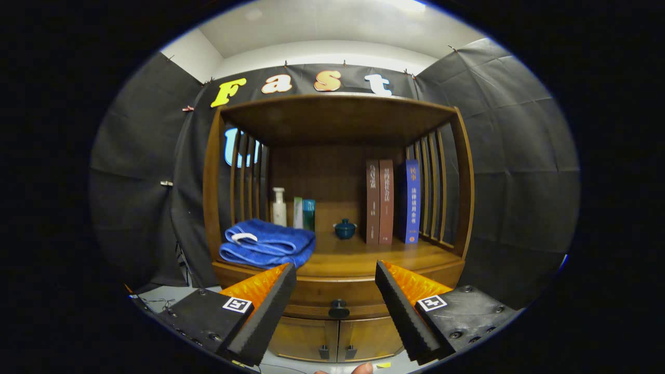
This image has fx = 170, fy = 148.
point 342,82 depth beyond point 262,202	36.3 centimetres
the countertop at pixel 363,257 depth beyond point 211,138	9.5 centimetres
point 268,187 depth beyond point 304,311	33.7 centimetres
